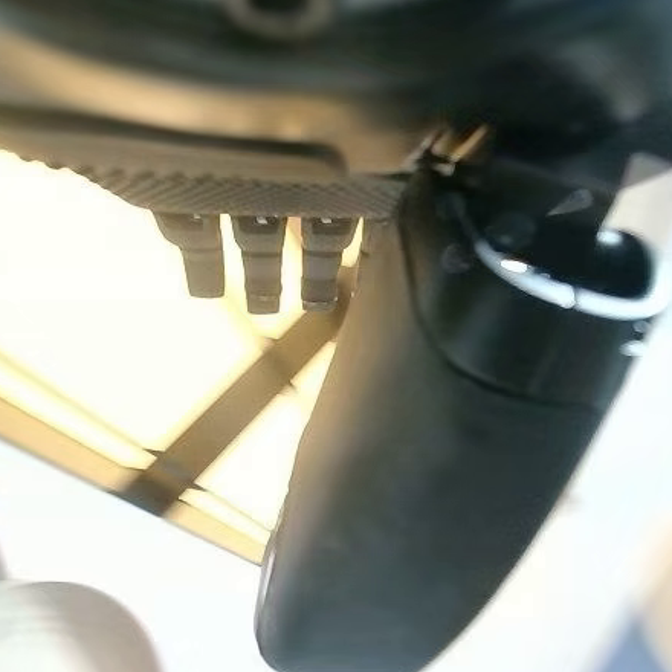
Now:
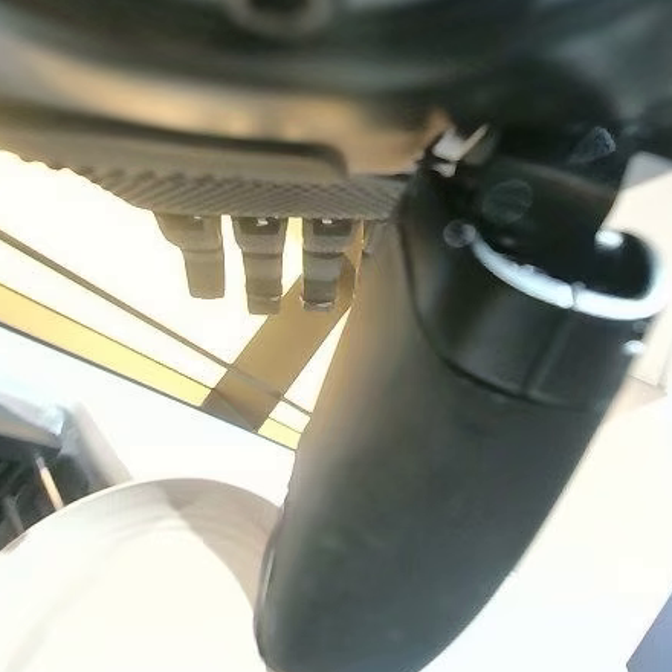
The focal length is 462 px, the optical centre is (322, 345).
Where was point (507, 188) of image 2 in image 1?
on the gripper
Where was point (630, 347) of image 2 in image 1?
on the gripper
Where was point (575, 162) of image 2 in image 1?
on the gripper
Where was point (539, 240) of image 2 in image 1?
on the gripper
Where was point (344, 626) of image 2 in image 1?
on the gripper
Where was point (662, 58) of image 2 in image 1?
on the gripper
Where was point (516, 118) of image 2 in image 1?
on the gripper
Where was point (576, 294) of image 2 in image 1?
on the gripper
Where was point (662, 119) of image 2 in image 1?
on the gripper
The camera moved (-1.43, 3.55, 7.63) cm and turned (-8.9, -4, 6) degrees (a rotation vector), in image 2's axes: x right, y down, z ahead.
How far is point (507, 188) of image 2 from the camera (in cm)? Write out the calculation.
In image 1: it moves with the camera, so can't triangulate
Depth by eye ≈ 5.4 cm
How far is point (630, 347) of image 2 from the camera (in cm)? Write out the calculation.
In image 1: it moves with the camera, so can't triangulate
Depth by eye ≈ 5.2 cm
